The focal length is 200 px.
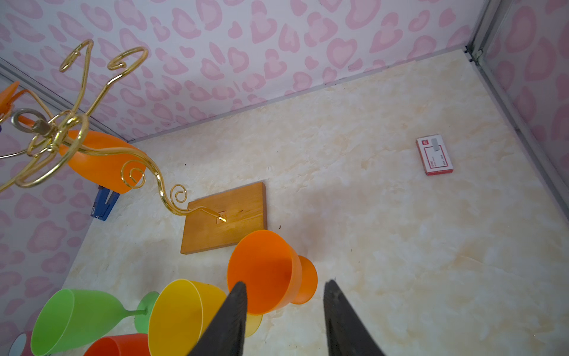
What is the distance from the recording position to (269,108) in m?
0.592

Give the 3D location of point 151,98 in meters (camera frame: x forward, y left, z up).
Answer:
(0.654, 0.431, 0.247)

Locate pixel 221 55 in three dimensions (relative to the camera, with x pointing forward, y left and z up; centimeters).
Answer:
(52.6, 16.1, 30.4)

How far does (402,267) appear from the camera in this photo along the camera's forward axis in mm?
319

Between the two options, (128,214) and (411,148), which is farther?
(128,214)

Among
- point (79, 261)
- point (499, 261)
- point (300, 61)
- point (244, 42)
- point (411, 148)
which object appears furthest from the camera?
point (79, 261)

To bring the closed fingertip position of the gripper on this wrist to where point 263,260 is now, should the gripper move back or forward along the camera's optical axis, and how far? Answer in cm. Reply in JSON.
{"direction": "forward", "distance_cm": 18.9}

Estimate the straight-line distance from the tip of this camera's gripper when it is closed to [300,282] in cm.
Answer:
16.4

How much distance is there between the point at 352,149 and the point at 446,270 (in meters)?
0.253

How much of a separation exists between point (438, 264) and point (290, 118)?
42.7cm

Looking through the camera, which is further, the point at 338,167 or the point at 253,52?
the point at 253,52

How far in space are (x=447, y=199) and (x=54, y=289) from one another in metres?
1.085

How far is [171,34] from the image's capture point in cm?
49.0

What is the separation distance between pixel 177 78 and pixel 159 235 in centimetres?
42.2

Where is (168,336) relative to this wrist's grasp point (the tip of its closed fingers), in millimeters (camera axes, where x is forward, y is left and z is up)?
(161, 149, -139)

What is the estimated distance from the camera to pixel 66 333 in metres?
0.295

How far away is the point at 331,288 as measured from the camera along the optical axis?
0.286 ft

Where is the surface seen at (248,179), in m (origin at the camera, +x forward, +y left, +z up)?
(0.507, 0.087, -0.001)

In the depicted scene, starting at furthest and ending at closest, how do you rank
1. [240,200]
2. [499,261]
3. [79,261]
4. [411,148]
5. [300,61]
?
[79,261] > [300,61] > [240,200] > [411,148] > [499,261]

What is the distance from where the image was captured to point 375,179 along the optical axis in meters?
0.394

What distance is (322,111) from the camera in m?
0.516

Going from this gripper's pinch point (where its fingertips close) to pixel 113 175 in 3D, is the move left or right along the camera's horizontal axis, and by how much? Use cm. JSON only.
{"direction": "left", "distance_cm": 27.7}

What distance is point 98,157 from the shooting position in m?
0.305

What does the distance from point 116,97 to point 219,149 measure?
1.328 ft

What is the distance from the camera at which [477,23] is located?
0.431m

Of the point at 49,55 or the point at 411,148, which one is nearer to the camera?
the point at 411,148

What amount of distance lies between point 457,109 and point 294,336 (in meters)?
0.500
